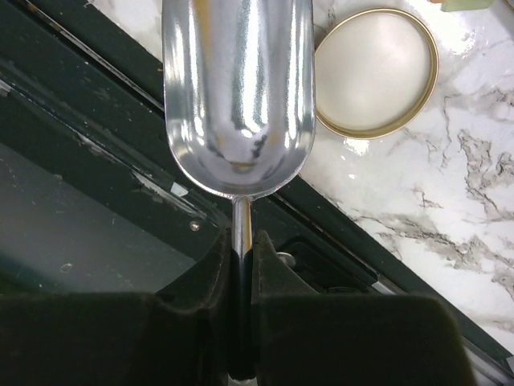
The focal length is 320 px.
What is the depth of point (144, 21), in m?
0.215
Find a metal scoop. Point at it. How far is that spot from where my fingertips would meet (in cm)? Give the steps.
Where the fingertips would meet: at (246, 236), depth: about 14.9 cm
Metal scoop: at (239, 55), depth: about 11.0 cm
Forward = object depth - fingertip depth = 11.0 - 14.9 = -3.9 cm
Right of the fingertips: about -0.1 cm
Down from the fingertips: about -6.8 cm
Straight-line distance = sqrt(forward^2 + right^2 + down^2) = sqrt((-3.9)^2 + (-0.1)^2 + (-6.8)^2) = 7.8 cm
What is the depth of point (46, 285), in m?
0.414
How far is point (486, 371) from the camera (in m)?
0.434
